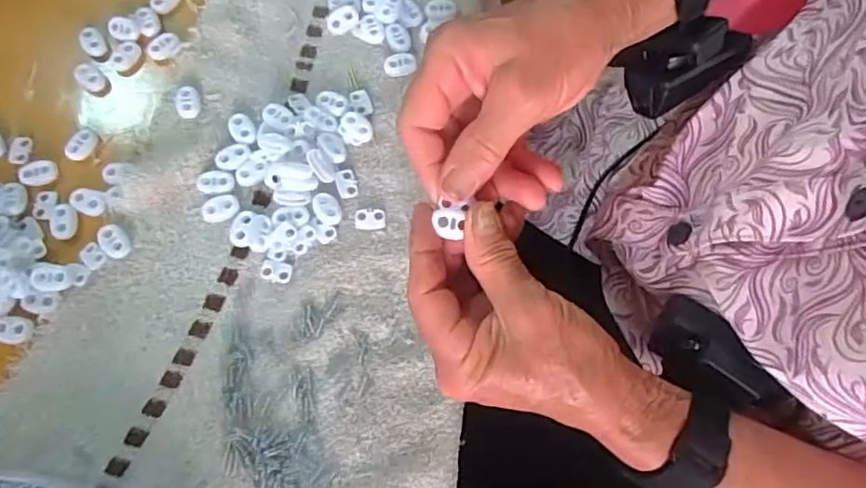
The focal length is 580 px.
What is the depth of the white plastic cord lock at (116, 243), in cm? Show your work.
Opposite edges: (103, 226), (124, 257)
Actual span ~ 2.2 cm
Apparent span = sqrt((124 - 103)**2 + (257 - 226)**2) = 37 px
Distance from the camera = focal length * actual span / apparent span = 580 * 2.2 / 37 = 34.5 cm
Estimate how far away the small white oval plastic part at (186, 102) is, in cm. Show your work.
Opposite edges: (187, 85), (187, 119)
Actual span ~ 2.2 cm
Apparent span = 119 - 85 = 34 px
Distance from the camera = focal length * actual span / apparent span = 580 * 2.2 / 34 = 37.5 cm
